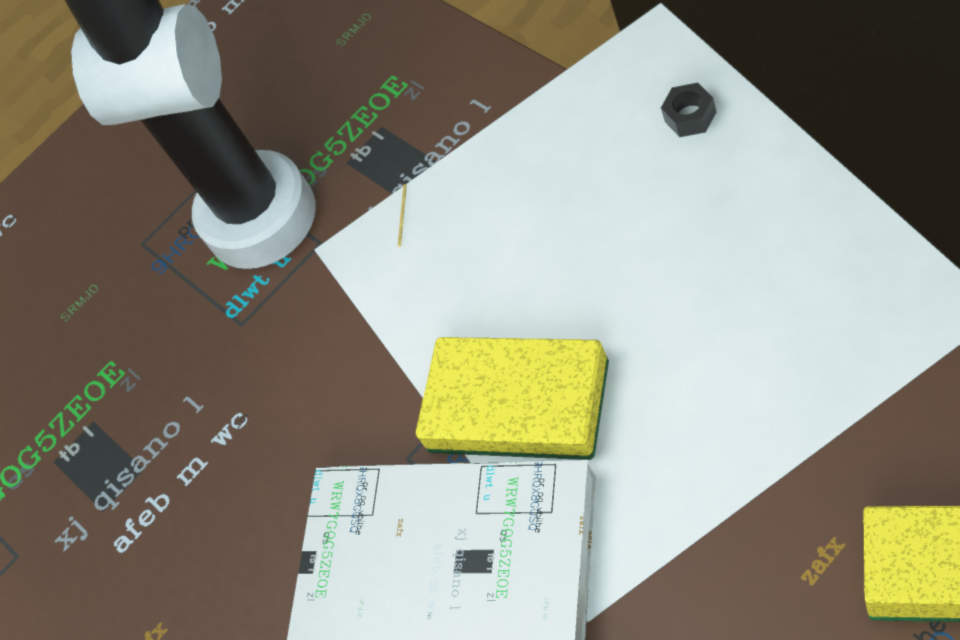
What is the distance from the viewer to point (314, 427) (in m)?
0.997

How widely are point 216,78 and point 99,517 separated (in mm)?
311

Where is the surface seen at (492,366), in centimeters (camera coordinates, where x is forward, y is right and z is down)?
(94.8, 0.8, 3.0)

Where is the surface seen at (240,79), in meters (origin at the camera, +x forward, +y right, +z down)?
(1.184, -0.193, -0.194)

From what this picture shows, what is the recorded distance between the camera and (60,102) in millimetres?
2307

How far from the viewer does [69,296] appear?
112.0 centimetres

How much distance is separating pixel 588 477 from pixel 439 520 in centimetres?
9.6

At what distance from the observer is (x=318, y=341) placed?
1.032m

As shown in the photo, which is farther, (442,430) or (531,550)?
(442,430)

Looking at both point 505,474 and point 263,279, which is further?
point 263,279

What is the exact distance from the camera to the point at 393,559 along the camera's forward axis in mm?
901

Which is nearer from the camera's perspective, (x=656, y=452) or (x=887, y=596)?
(x=887, y=596)

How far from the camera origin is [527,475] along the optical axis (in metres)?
0.904

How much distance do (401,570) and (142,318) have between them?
0.319 meters

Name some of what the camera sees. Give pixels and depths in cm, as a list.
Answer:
- sponge (514, 397): 93.1 cm
- nut (684, 100): 103.5 cm

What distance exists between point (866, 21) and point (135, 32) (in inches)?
28.84

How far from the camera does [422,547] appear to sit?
90.0 centimetres

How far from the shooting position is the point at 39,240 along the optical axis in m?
1.159
